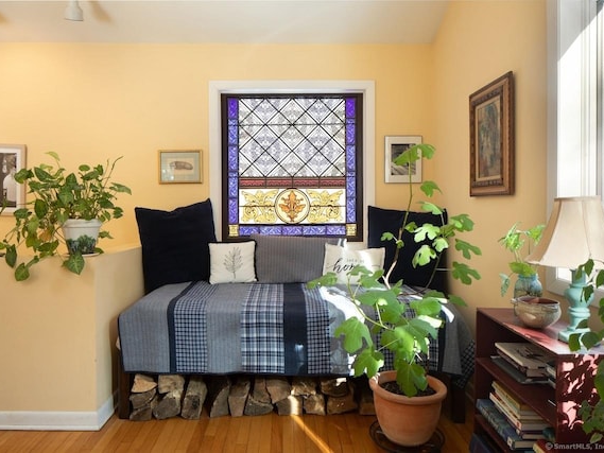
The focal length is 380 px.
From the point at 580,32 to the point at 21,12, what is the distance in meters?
3.47

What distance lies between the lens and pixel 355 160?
312 cm

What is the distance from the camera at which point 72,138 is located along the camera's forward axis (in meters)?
2.97

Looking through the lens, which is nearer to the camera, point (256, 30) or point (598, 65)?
point (598, 65)

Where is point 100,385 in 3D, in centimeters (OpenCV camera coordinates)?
(-109, 86, 200)

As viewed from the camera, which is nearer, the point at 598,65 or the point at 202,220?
the point at 598,65

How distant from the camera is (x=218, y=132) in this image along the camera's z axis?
3013 millimetres

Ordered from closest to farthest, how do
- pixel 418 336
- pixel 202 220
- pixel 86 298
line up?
1. pixel 418 336
2. pixel 86 298
3. pixel 202 220

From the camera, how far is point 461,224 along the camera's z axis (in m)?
1.70

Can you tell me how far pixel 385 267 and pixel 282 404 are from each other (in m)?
1.18

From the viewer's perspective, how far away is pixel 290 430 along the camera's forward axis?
1974 millimetres

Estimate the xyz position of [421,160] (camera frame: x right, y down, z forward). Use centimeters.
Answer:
(95, -53, 302)

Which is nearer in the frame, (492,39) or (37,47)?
(492,39)

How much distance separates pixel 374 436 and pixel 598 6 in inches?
83.9

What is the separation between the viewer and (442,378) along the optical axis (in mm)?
2068

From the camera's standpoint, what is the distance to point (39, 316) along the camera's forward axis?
1.95m

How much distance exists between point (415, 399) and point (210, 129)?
237 cm

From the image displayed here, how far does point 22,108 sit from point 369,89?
9.09 ft

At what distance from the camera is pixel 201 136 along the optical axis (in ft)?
9.85

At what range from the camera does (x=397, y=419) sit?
67.7 inches

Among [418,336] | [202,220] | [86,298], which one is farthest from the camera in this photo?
[202,220]

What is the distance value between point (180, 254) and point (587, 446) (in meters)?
2.34

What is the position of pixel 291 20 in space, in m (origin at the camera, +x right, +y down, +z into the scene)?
(-0.08, -1.54, 2.82)
